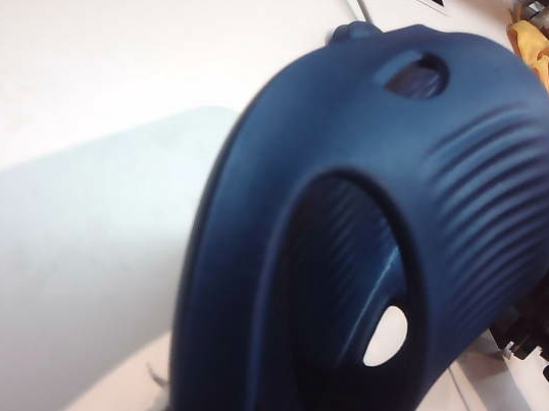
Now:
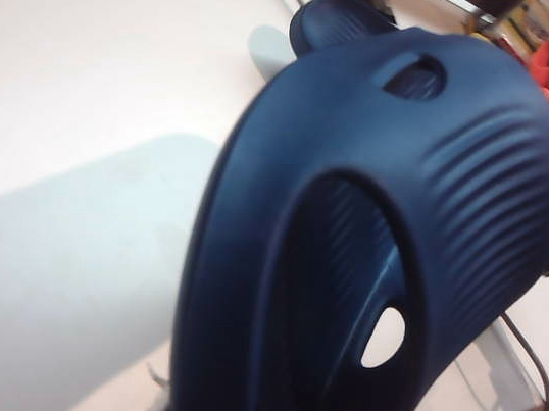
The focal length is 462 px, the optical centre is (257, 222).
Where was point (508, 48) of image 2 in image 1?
out of view
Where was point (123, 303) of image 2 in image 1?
[151, 275]
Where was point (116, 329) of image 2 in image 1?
[142, 302]
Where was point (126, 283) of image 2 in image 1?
[154, 255]
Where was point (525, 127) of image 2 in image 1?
moved
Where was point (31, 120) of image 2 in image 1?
[66, 82]
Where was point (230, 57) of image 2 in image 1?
[270, 29]
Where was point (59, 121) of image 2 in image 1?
[95, 85]
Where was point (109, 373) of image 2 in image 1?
[133, 346]
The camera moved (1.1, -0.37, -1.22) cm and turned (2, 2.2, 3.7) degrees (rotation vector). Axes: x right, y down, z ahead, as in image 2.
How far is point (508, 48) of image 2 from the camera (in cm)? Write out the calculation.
Same point in image 1: out of view, so can't triangulate
Depth by eye ≈ 84.7 cm
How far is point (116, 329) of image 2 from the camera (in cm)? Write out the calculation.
Same point in image 1: (142, 302)
Lens distortion: small
Corrected for the turn = (142, 302) rotated by (-2, -2.2, -3.7) degrees = (128, 328)
Shift in x = 128 - 116 = 12 px
Pixels from centre = 128 - 257 = -129 px
Depth = (focal length × move right - pixels from centre × move ahead) / shift = (462 × 1.1 - (-129) × (-1.22)) / 12 = (508.2 - 157.38) / 12 = 350.82 / 12 = 29.2 cm
